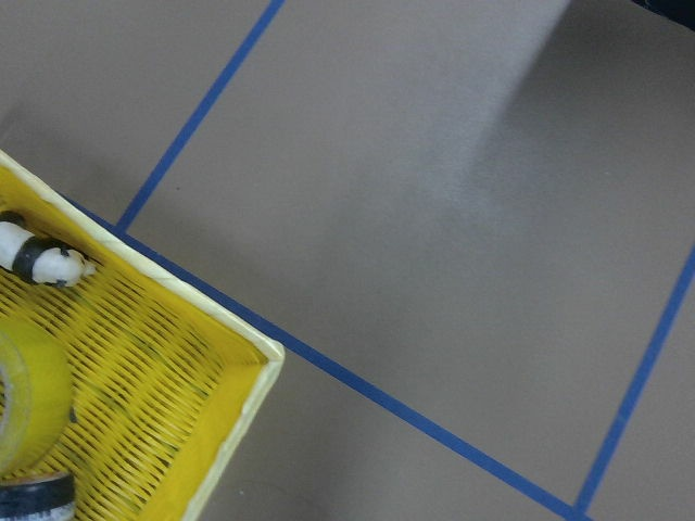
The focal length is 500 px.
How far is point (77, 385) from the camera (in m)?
0.36
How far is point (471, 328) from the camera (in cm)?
38.3
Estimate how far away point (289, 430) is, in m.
0.37
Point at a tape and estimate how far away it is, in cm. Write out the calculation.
Position in the image: (35, 369)
Edges: (35, 326), (35, 461)
Size in the image = 461 - 326 = 135 px
True size ≈ 9.3 cm
Distance from the camera = focal length · true size / size in the image = 500 · 9.3 / 135 = 34.4 cm
